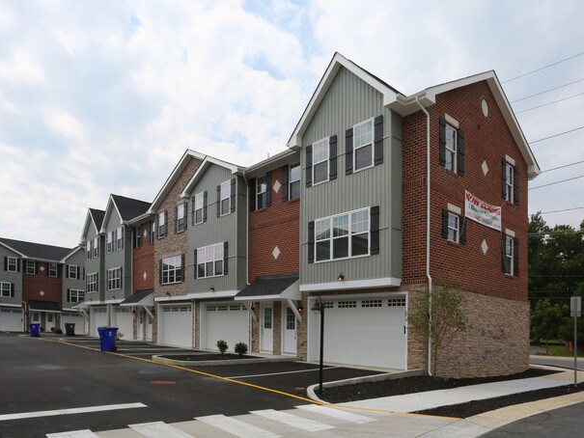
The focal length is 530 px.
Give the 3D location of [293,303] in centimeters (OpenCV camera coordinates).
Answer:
(8, 329, 2056)

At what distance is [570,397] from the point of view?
13.9 m

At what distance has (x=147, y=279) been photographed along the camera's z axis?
1408 inches

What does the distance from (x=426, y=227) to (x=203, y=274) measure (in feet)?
46.0

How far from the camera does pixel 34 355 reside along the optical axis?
21.8m

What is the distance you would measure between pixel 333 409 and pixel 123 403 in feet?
14.5

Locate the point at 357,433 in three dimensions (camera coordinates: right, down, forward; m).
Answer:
(1.12, 3.66, 8.97)

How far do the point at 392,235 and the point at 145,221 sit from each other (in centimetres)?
2377

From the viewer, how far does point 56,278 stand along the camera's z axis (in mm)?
58781

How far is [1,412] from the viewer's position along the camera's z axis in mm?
10022

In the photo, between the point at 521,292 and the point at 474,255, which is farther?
the point at 521,292

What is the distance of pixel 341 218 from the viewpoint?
60.5 feet

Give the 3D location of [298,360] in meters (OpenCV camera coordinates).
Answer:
(0.26, 5.44, 20.28)

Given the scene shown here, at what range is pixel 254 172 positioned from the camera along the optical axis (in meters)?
24.3

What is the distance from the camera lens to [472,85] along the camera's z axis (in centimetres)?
1976

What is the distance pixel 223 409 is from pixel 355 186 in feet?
31.2

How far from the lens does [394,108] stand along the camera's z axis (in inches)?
672

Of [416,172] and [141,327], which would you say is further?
[141,327]

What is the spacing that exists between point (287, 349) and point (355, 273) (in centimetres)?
605

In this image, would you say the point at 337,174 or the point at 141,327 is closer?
the point at 337,174

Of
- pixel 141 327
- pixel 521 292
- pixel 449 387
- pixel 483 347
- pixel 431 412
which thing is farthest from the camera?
pixel 141 327

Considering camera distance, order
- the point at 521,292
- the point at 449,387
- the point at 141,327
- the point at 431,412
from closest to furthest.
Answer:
the point at 431,412
the point at 449,387
the point at 521,292
the point at 141,327

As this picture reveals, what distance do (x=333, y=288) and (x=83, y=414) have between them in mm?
9933
